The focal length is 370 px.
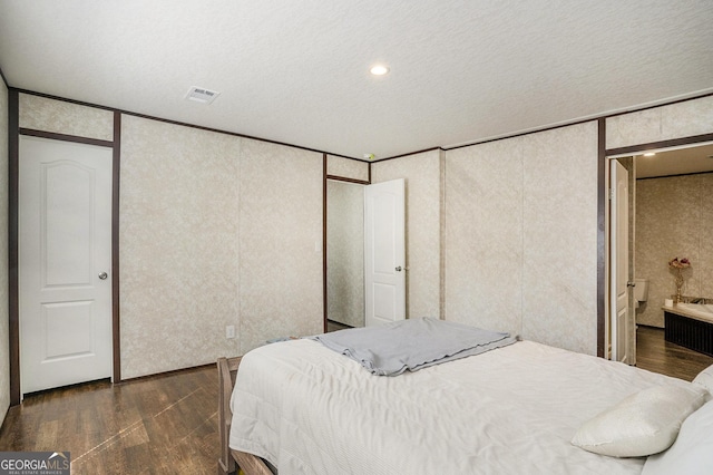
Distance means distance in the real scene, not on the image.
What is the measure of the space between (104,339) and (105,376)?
334mm

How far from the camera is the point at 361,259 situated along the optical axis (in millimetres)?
5660

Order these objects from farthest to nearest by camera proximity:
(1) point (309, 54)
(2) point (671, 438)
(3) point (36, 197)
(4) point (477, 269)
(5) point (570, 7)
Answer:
(4) point (477, 269), (3) point (36, 197), (1) point (309, 54), (5) point (570, 7), (2) point (671, 438)

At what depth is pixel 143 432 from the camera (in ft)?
8.27

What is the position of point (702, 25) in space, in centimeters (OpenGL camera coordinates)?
(188, 115, -203)

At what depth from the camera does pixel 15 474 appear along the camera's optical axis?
193 centimetres

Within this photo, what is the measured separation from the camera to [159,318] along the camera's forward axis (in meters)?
3.58

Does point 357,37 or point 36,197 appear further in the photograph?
point 36,197

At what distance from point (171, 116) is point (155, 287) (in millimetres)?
1626

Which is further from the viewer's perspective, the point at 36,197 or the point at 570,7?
the point at 36,197

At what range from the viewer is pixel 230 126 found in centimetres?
385

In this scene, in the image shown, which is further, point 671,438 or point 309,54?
point 309,54

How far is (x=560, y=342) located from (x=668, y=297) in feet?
12.1

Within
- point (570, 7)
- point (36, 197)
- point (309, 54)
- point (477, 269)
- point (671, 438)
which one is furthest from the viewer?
point (477, 269)

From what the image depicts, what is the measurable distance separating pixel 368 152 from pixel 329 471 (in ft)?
13.4

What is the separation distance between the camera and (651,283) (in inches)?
240

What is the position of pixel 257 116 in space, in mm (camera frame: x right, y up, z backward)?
(-930, 1140, -3531)

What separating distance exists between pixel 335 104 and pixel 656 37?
85.9 inches

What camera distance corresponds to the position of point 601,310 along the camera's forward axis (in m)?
3.39

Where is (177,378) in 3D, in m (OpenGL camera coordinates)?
(-1.67, -1.32, -3.51)

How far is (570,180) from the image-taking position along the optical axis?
3.59m

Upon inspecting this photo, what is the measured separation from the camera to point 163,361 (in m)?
3.59

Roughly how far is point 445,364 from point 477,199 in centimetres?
277
